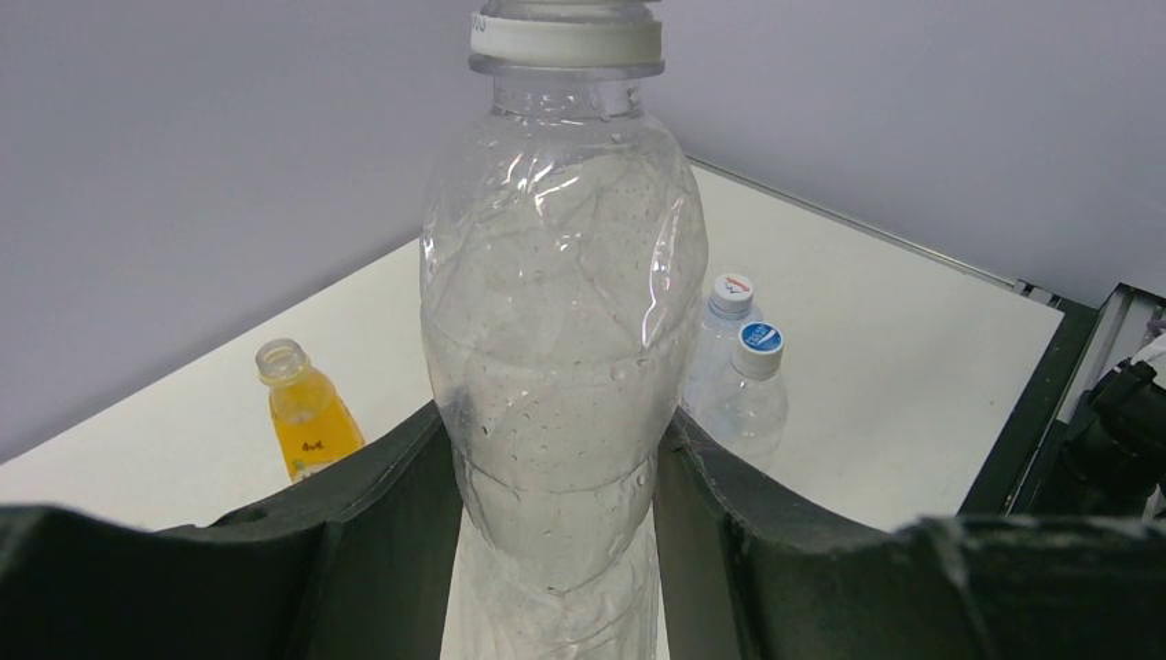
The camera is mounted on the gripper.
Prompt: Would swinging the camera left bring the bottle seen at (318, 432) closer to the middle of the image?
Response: yes

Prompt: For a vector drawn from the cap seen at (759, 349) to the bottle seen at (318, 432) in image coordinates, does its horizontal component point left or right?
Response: left

